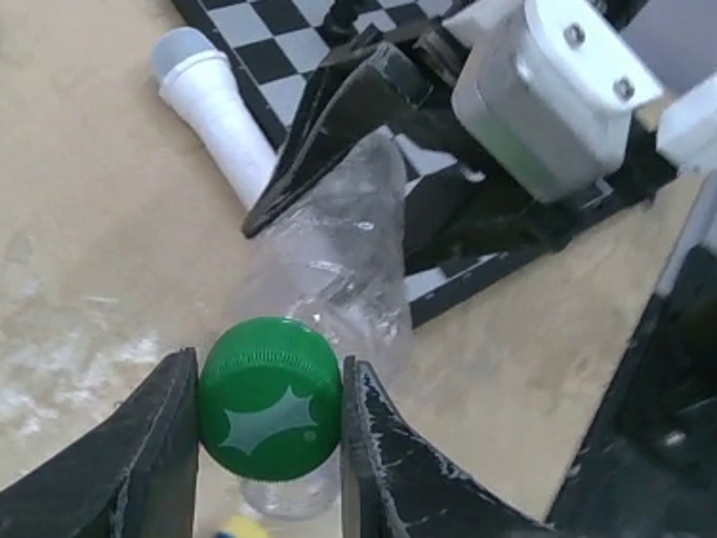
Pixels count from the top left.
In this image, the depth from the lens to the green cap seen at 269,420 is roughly 13.6 cm.
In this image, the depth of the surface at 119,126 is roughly 46.4 cm.
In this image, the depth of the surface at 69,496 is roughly 7.9 cm.
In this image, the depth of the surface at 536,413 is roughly 48.4 cm.
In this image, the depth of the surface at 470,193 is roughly 29.1 cm.
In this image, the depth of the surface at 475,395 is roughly 47.2 cm.
